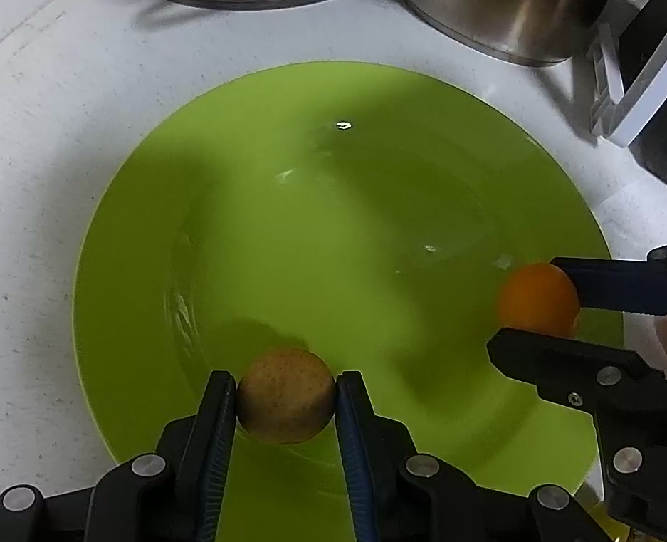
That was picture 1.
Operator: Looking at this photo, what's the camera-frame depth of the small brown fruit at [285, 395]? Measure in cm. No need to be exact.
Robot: approximately 11 cm
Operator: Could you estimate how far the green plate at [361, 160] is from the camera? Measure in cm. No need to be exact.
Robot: approximately 19 cm
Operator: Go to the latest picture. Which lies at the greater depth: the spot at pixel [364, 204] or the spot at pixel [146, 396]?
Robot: the spot at pixel [364, 204]
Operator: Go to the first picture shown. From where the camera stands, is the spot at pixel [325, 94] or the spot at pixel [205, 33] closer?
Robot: the spot at pixel [325, 94]
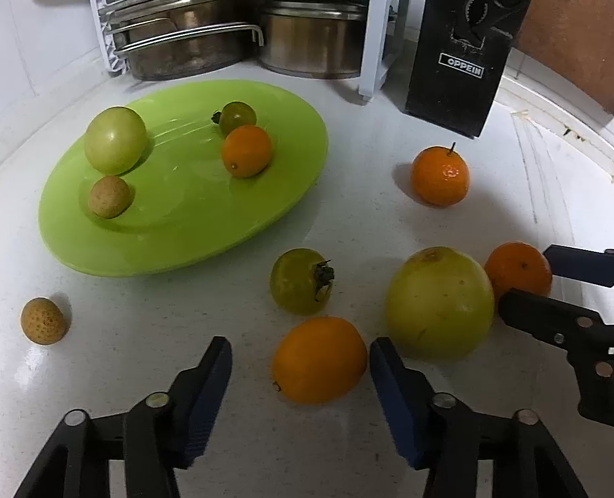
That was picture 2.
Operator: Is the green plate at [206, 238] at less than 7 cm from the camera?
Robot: nope
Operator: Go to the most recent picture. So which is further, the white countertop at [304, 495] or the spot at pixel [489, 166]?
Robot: the spot at pixel [489, 166]
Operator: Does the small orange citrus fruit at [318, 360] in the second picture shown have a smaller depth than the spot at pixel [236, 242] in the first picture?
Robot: yep
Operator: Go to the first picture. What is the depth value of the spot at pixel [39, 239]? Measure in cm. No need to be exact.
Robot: approximately 16 cm
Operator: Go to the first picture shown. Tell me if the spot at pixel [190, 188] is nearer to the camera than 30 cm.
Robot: yep
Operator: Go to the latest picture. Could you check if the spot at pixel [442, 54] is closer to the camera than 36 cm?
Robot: yep
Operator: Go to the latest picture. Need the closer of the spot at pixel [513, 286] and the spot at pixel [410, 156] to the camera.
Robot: the spot at pixel [513, 286]
